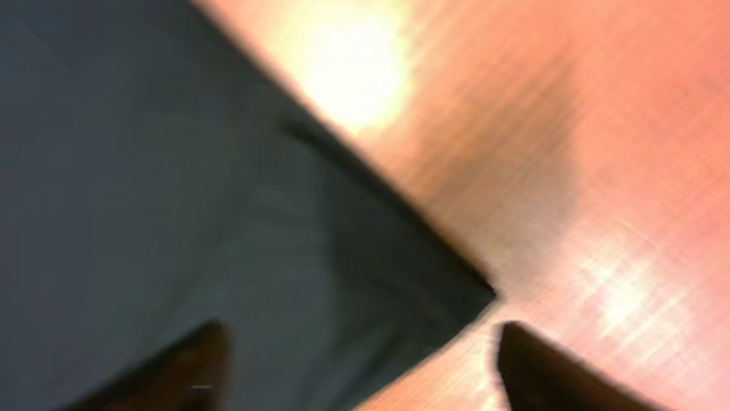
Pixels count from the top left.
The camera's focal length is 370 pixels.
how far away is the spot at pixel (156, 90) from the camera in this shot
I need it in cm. The camera is 18.8 cm from the spot at pixel (156, 90).
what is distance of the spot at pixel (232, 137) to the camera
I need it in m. Its depth is about 0.188 m.
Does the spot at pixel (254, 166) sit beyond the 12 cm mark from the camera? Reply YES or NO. YES
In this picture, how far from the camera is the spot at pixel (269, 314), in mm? Looks like 207 mm.
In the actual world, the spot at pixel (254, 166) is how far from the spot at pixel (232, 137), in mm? Around 18 mm.
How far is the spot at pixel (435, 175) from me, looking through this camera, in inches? About 7.0 in from the camera.
